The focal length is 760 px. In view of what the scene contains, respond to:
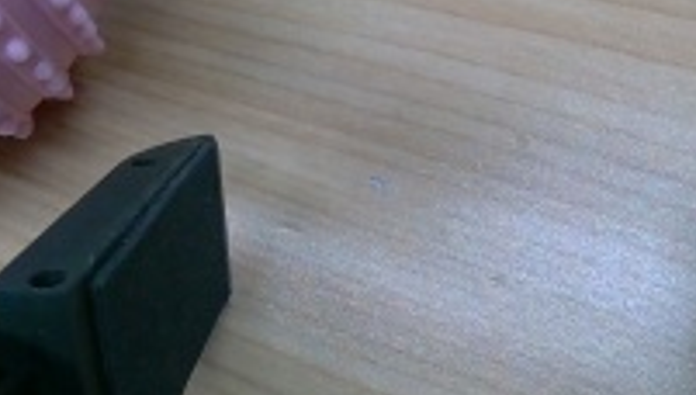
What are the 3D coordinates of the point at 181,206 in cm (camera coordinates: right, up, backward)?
(-1.7, -0.1, -8.2)

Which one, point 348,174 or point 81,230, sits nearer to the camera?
point 81,230

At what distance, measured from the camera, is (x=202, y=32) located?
0.12 meters

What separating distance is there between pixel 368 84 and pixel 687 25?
52 mm

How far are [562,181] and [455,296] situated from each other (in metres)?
0.02

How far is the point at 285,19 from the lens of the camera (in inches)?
4.86

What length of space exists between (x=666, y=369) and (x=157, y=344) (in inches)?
2.43

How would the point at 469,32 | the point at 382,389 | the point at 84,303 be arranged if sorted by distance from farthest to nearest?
the point at 469,32 > the point at 382,389 > the point at 84,303

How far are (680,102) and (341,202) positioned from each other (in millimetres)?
53

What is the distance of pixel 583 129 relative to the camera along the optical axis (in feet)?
0.36

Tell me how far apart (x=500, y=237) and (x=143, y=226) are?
50 millimetres

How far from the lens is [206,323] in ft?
0.30

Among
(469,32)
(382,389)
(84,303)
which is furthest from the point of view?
(469,32)

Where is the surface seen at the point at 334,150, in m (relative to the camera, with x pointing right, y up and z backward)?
(-0.002, 0.007, -0.112)

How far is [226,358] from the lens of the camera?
102mm

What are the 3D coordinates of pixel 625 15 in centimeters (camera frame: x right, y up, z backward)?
(4.5, 3.0, -11.7)

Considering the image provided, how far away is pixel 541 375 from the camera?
0.10 meters

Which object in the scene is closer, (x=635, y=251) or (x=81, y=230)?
(x=81, y=230)

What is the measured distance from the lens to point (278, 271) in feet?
0.35

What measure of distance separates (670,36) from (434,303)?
0.06 metres

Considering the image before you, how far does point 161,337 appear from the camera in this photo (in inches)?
3.04

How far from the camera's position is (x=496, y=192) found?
10.6cm
